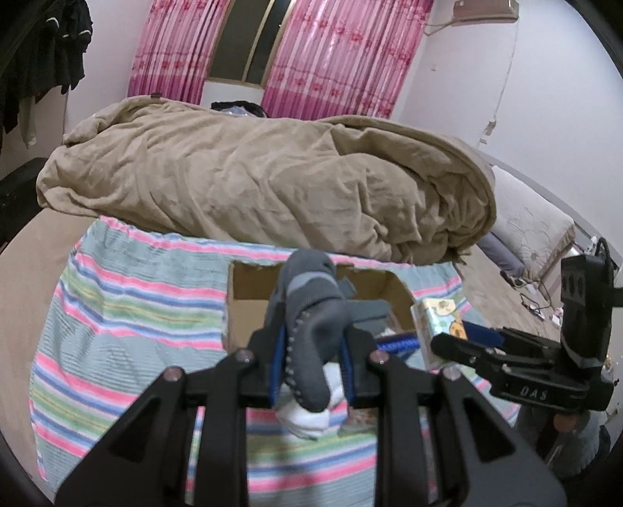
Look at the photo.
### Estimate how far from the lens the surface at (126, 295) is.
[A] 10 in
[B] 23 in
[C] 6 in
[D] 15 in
A

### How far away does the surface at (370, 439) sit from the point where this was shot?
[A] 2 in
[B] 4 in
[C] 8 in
C

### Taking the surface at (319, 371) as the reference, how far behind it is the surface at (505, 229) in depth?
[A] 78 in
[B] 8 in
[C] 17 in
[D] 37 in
D

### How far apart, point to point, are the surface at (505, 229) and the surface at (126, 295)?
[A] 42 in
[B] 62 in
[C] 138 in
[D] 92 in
B

